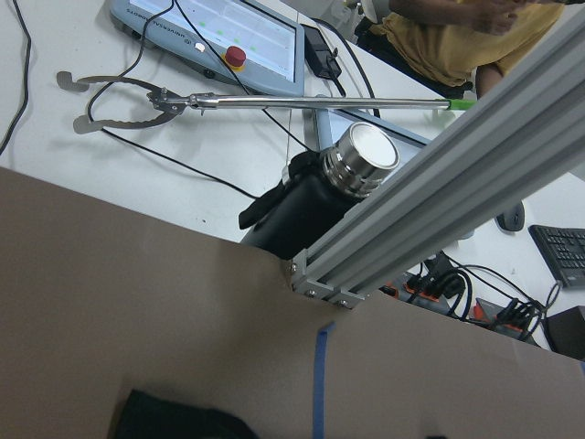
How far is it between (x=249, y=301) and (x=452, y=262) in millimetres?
458

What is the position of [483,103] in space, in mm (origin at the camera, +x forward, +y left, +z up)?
(238, -107, 66)

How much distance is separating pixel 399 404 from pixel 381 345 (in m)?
0.051

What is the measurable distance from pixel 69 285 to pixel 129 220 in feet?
0.216

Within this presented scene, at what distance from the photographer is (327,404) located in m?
0.327

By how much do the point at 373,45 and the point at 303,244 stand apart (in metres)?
1.277

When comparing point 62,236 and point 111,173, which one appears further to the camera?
point 111,173

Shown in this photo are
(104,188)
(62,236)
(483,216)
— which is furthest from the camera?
(104,188)

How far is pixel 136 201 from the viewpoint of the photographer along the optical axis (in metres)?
0.460

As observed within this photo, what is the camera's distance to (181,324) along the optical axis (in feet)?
0.990

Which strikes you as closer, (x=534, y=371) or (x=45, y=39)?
(x=534, y=371)

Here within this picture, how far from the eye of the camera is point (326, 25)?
3.018 ft

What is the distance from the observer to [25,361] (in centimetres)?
24.4

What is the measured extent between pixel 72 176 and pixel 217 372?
271 millimetres

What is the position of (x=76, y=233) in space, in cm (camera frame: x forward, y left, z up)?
(29.7, 15.2, -0.8)

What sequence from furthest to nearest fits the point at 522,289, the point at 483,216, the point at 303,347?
the point at 522,289 > the point at 303,347 > the point at 483,216

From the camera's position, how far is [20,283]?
26.4cm

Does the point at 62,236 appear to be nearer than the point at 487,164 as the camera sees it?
No

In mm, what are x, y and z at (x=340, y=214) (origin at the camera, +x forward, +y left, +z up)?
(345, -39, 6)

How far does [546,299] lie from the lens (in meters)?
0.774

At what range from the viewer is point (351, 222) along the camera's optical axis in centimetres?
31.5

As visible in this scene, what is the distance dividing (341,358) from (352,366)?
12 millimetres

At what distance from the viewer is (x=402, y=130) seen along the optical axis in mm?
798
